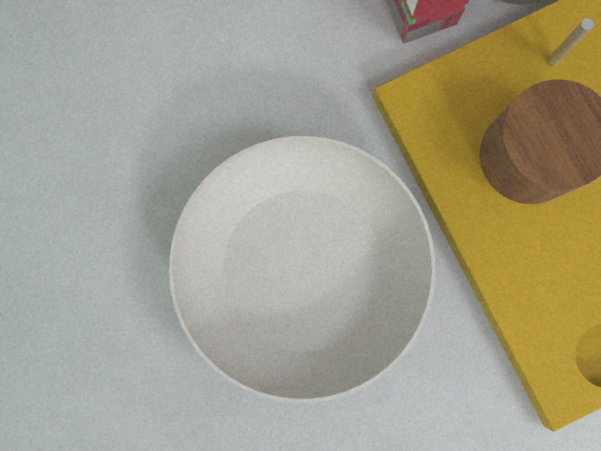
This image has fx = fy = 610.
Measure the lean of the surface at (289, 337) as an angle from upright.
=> 90 degrees
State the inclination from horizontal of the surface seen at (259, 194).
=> 38 degrees
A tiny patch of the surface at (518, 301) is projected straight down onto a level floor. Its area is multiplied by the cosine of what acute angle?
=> 0 degrees
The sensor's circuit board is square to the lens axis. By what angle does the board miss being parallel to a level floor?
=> 7 degrees
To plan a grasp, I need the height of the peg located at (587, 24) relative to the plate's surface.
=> 0.05 metres
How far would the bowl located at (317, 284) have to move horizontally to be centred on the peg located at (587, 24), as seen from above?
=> 0.18 metres
